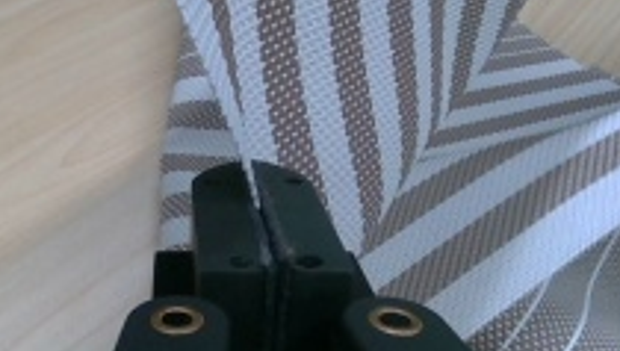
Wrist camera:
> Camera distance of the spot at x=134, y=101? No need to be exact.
0.27 m, roughly.
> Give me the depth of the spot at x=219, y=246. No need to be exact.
Close to 0.09 m.
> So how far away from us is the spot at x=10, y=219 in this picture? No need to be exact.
About 0.22 m.
